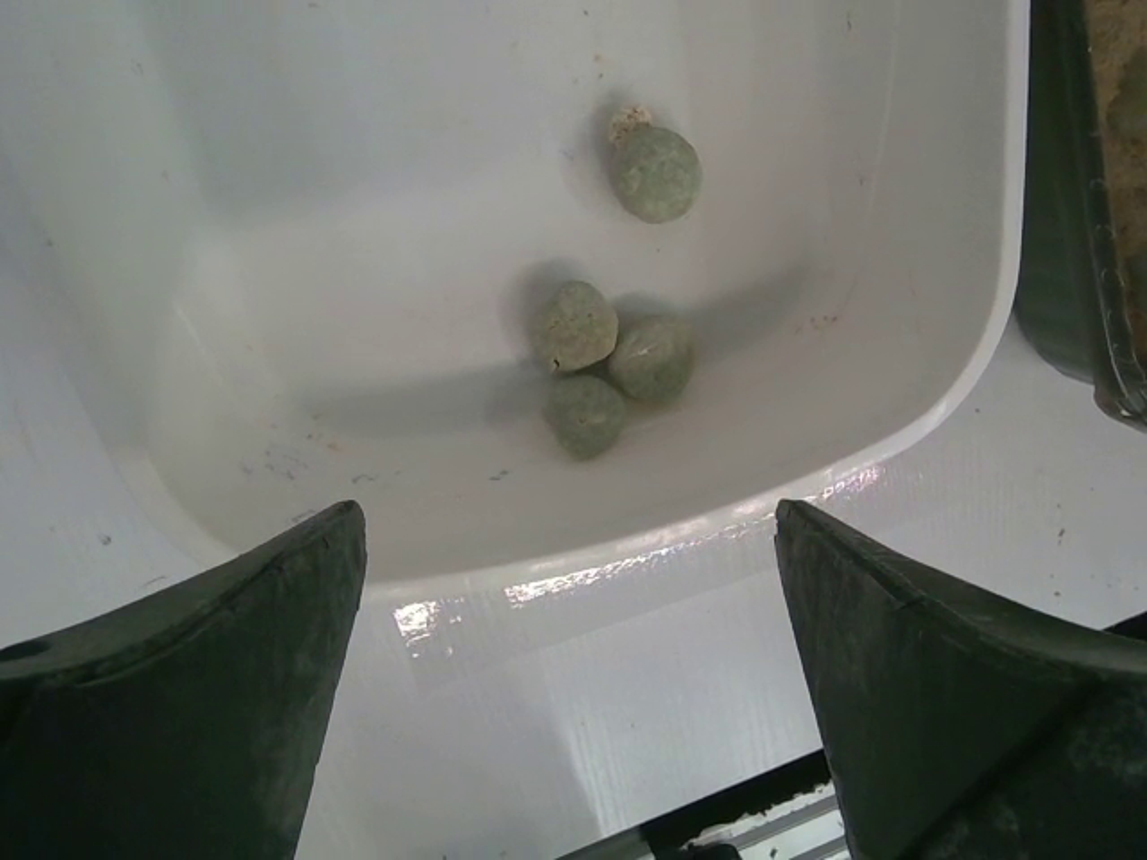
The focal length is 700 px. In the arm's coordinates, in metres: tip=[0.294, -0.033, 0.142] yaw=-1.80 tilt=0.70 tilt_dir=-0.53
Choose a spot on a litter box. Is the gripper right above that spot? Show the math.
Litter box: at (289, 214)
Spot straight below the gripper: (493, 411)
Offset right in the picture ≈ -0.067 m
Offset up in the picture ≈ 0.073 m
Picture right, in the arm's axes = (cos(yaw), sin(yaw)) = (cos(-1.80), sin(-1.80)) = (-0.227, -0.974)
Picture up, in the arm's axes = (-sin(yaw), cos(yaw)) = (0.974, -0.227)
Move = offset right * picture right + offset up * picture up = -0.067 * (-0.227, -0.974) + 0.073 * (0.974, -0.227) = (0.086, 0.049) m
Target = tip + move = (0.294, -0.033) + (0.086, 0.049) = (0.380, 0.016) m
Distance to move = sqrt(0.086^2 + 0.049^2) = 0.099 m
Lined up (within 0.02 m)? 0.099 >= 0.02, so no
